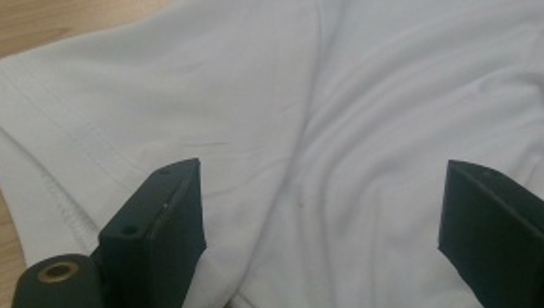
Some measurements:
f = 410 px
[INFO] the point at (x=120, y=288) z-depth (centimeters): 6.8
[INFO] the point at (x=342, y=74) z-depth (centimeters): 16.4
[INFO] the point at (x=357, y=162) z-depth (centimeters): 14.3
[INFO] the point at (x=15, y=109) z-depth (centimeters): 14.3
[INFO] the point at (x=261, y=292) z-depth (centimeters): 11.7
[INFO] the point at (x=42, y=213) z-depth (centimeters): 12.5
